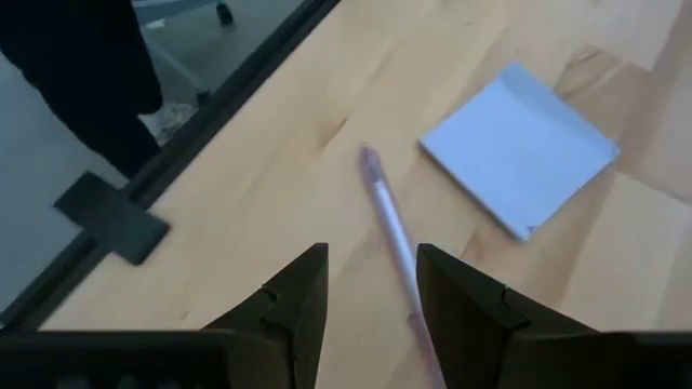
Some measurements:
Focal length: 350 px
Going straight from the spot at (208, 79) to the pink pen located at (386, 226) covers 123.9 cm.
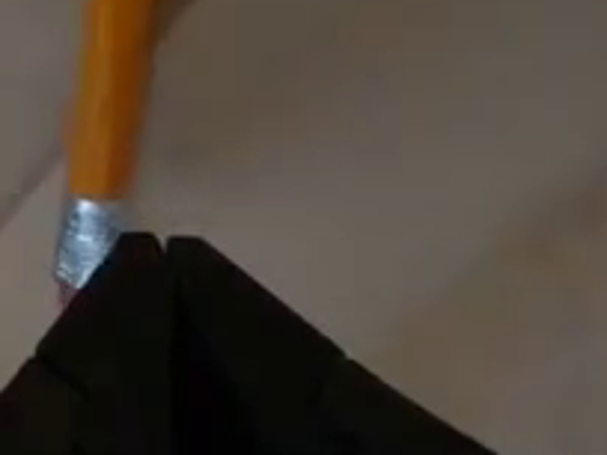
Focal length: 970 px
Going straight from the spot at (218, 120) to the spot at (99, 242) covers 2.4 cm.
